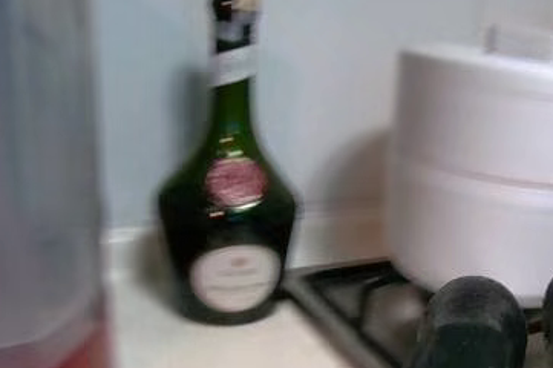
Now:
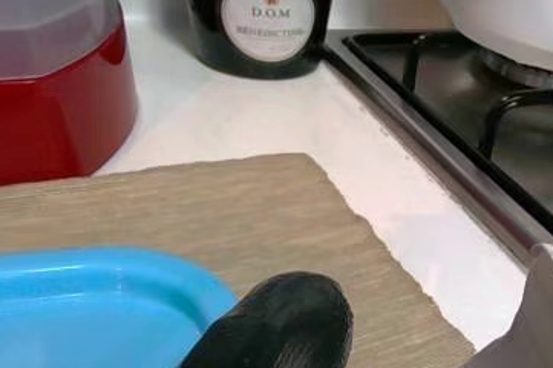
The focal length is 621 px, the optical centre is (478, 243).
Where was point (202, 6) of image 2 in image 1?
[179, 270]
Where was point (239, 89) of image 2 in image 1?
[210, 337]
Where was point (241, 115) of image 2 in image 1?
[211, 366]
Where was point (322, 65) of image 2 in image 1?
[283, 303]
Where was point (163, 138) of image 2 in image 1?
out of view
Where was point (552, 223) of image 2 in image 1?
out of view
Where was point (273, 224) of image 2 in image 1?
out of view
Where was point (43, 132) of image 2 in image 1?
out of view
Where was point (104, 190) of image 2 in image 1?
out of view
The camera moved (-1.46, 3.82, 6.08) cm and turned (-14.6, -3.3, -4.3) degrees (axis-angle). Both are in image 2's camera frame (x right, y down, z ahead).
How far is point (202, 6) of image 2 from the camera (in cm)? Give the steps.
In image 1: (179, 270)
Lens distortion: small
Without the rotation = (179, 270) rotated by (14.6, 3.3, 4.3) degrees = (220, 90)
Shift in y = 90 − 6 = 84 px
Pixels from centre = 90 − 243 = -153 px
Depth = (focal length × move down − pixels from centre × move ahead) / shift = (621 × 3.82 − (-153) × 6.08) / 84 = (2372.22 − (-930.24)) / 84 = 3302.46 / 84 = 39.3 cm
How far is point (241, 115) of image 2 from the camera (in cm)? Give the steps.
In image 1: (211, 366)
Lens distortion: small
Without the rotation = (211, 366) rotated by (14.6, 3.3, 4.3) degrees = (253, 187)
Shift in y = 187 − 115 = 72 px
Pixels from centre = 187 − 243 = -56 px
Depth = (focal length × move down − pixels from centre × move ahead) / shift = (621 × 3.82 − (-56) × 6.08) / 72 = (2372.22 − (-340.48)) / 72 = 2712.7 / 72 = 37.7 cm
